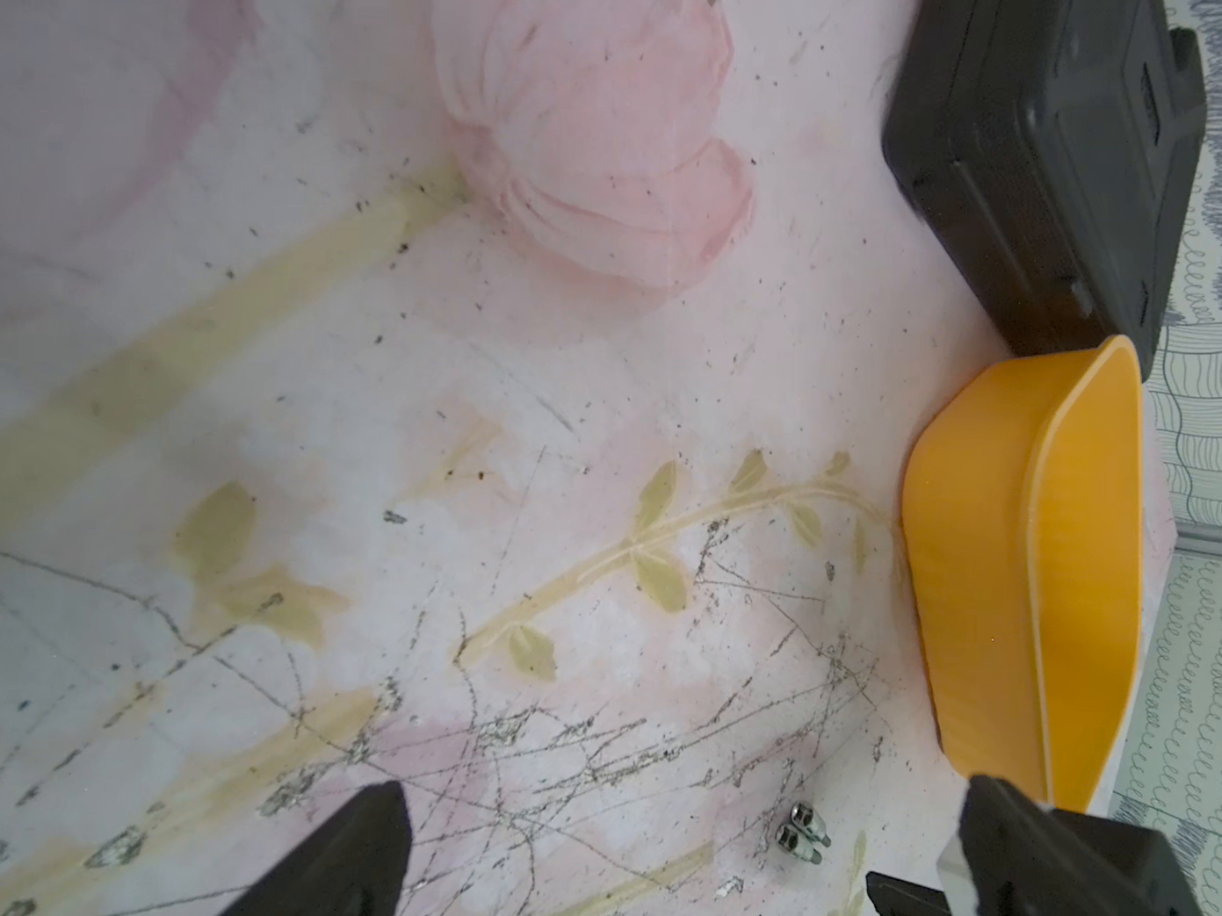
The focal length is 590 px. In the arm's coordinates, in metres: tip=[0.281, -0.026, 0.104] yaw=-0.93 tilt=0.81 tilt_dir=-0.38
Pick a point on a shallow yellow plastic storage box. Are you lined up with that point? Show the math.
Shallow yellow plastic storage box: at (1021, 501)
Where the gripper would land if lowered straight down: (473, 664)
Gap right in the picture ≈ 0.198 m
Gap up in the picture ≈ 0.032 m
Picture right, in the arm's axes = (cos(yaw), sin(yaw)) = (cos(-0.93), sin(-0.93)) = (0.598, -0.802)
Picture up, in the arm's axes = (-sin(yaw), cos(yaw)) = (0.802, 0.598)
Move = gap right * picture right + gap up * picture up = 0.198 * (0.598, -0.802) + 0.032 * (0.802, 0.598) = (0.144, -0.140) m
New position = tip + move = (0.281, -0.026) + (0.144, -0.140) = (0.425, -0.166) m
Length of the move = sqrt(0.144^2 + (-0.140)^2) = 0.201 m
Lined up (within 0.02 m)? 0.201 >= 0.02, so no
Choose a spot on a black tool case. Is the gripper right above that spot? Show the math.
Black tool case: at (1044, 131)
Where the gripper would land if lowered straight down: (473, 664)
Gap right in the picture ≈ 0.189 m
Gap up in the picture ≈ 0.161 m
Picture right, in the arm's axes = (cos(yaw), sin(yaw)) = (cos(-0.93), sin(-0.93)) = (0.598, -0.802)
Picture up, in the arm's axes = (-sin(yaw), cos(yaw)) = (0.802, 0.598)
Move = gap right * picture right + gap up * picture up = 0.189 * (0.598, -0.802) + 0.161 * (0.802, 0.598) = (0.242, -0.055) m
New position = tip + move = (0.281, -0.026) + (0.242, -0.055) = (0.523, -0.081) m
Length of the move = sqrt(0.242^2 + (-0.055)^2) = 0.248 m
Lined up (within 0.02 m)? 0.248 >= 0.02, so no
